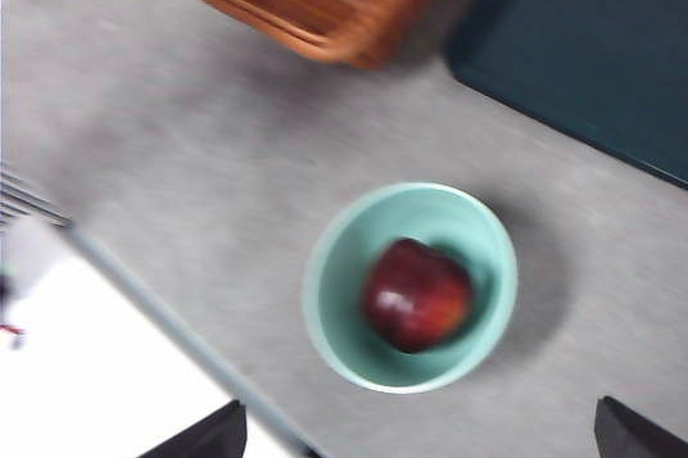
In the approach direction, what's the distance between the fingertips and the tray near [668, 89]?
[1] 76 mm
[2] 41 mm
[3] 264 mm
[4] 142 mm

3

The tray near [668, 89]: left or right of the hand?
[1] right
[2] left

1

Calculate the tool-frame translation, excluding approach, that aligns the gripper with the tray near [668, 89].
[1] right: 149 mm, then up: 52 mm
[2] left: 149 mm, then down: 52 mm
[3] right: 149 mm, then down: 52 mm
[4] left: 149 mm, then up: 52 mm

1

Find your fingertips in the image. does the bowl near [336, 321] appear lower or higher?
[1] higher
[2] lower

1

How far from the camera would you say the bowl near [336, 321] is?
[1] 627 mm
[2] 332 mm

2

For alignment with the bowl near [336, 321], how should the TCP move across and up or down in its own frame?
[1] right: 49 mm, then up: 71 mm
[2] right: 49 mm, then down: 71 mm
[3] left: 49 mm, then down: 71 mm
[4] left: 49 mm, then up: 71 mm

3

